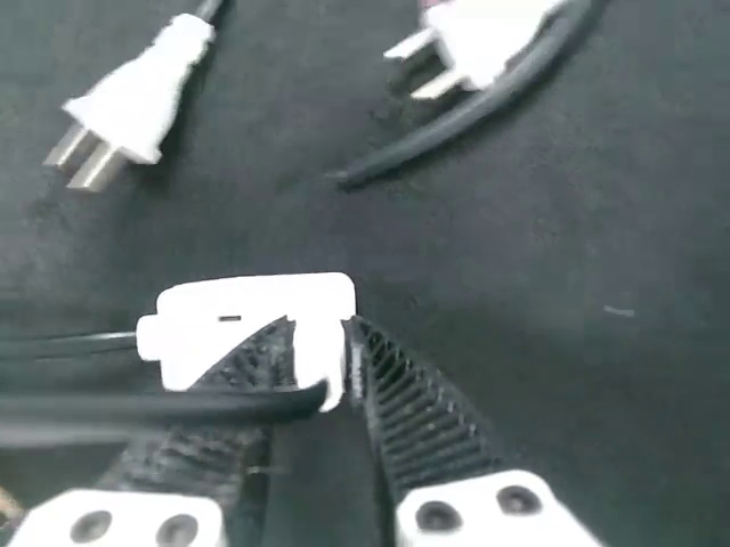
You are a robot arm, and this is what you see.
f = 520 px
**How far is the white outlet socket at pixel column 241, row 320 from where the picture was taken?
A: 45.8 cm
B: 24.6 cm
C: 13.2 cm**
C: 13.2 cm

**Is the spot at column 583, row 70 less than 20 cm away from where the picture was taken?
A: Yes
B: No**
A: Yes

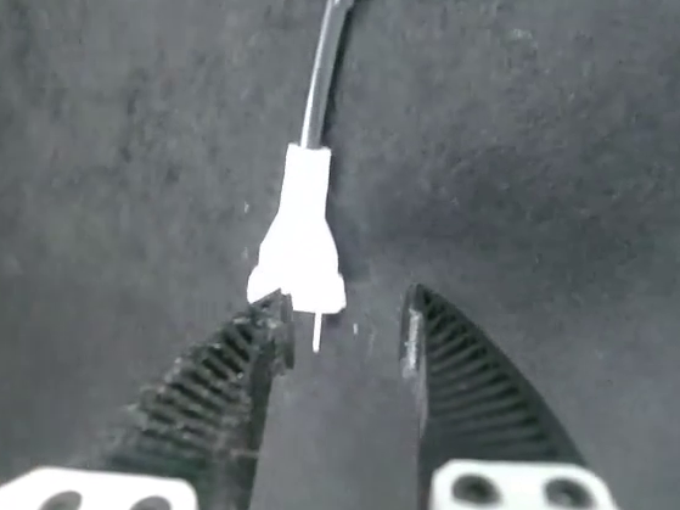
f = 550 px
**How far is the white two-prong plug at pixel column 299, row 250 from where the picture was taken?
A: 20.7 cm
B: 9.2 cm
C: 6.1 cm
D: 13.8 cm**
D: 13.8 cm

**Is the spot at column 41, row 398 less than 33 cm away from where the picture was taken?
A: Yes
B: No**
A: Yes

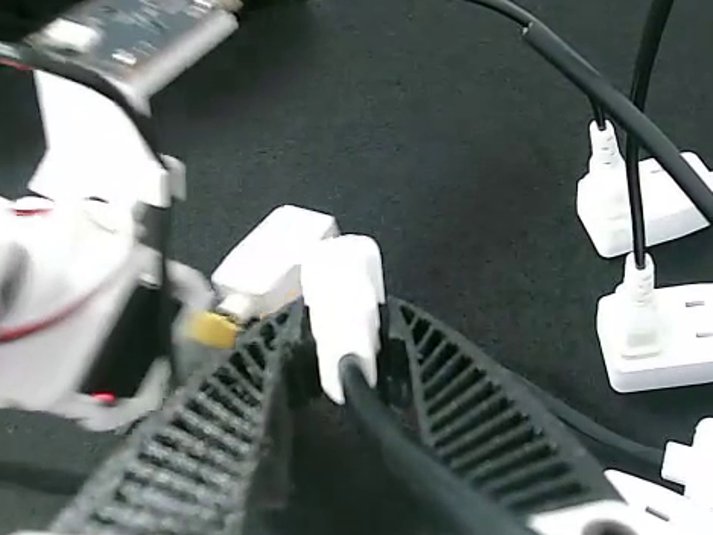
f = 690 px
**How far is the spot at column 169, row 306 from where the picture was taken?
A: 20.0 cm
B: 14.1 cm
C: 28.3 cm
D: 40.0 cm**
A: 20.0 cm

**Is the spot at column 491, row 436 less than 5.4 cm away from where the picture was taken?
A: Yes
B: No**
B: No

